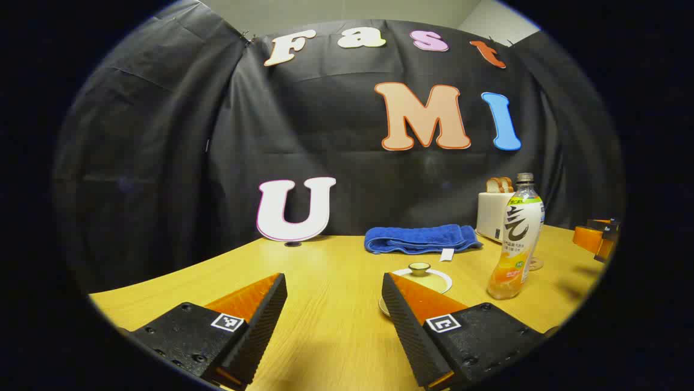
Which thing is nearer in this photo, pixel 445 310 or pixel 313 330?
pixel 445 310

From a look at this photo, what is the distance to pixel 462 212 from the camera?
694 mm

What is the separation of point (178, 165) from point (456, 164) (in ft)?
3.383

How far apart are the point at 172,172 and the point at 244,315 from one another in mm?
648

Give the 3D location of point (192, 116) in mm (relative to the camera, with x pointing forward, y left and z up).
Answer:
(494, 577, 334)

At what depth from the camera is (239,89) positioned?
68.3 cm

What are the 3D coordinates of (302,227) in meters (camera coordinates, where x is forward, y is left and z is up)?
(0.664, 0.156, -0.129)

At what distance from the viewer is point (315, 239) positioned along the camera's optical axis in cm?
66.7

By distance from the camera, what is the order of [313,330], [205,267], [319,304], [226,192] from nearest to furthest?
[313,330]
[319,304]
[205,267]
[226,192]

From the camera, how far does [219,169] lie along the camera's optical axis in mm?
631

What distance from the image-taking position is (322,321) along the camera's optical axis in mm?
197

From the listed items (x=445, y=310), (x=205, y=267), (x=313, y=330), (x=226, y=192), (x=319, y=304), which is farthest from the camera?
(x=226, y=192)

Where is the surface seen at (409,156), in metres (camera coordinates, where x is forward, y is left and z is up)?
(0.700, -0.242, 0.167)

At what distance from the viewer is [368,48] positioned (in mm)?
684

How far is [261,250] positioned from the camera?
1.659ft

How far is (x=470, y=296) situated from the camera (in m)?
0.214

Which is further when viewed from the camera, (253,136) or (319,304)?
(253,136)

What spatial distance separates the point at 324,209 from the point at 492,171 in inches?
29.93

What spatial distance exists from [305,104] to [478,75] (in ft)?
2.982

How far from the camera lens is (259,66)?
71.9 centimetres

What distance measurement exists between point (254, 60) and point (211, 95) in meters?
0.383

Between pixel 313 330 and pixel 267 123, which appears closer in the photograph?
pixel 313 330

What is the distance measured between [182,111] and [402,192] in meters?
0.901
